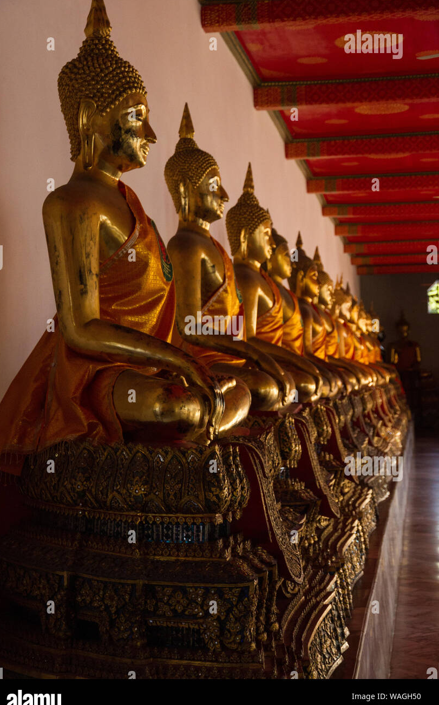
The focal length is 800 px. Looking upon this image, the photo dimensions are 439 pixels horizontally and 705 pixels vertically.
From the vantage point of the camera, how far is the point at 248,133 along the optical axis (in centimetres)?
622

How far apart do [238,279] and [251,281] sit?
7 cm

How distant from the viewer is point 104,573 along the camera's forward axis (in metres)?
1.94

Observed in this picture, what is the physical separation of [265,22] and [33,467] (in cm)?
357

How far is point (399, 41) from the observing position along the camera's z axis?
5659mm

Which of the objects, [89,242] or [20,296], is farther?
[20,296]

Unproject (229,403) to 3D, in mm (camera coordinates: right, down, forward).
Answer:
(29, 151, 2370)

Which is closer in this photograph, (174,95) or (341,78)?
(174,95)

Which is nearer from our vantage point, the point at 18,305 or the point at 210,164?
the point at 18,305

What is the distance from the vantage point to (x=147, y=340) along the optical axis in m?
2.13

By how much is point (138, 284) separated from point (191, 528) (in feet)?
2.48

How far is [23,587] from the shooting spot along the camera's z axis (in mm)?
2070

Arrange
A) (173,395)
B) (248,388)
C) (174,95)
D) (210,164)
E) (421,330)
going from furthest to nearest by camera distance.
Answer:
(421,330)
(174,95)
(210,164)
(248,388)
(173,395)

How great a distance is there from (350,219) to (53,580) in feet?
36.6

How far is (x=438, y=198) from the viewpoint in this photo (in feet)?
36.5

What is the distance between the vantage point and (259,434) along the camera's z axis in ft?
8.47

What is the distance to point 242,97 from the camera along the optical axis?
6022 mm

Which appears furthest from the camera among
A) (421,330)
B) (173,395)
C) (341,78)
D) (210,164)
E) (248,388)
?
(421,330)

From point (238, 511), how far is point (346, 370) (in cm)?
400

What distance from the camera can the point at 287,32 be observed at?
18.1ft

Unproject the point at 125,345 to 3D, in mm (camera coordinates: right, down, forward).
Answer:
(-250, -19, 2123)

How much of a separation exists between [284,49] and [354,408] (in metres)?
2.65

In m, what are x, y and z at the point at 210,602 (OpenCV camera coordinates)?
(-0.02, 0.58, 1.88)
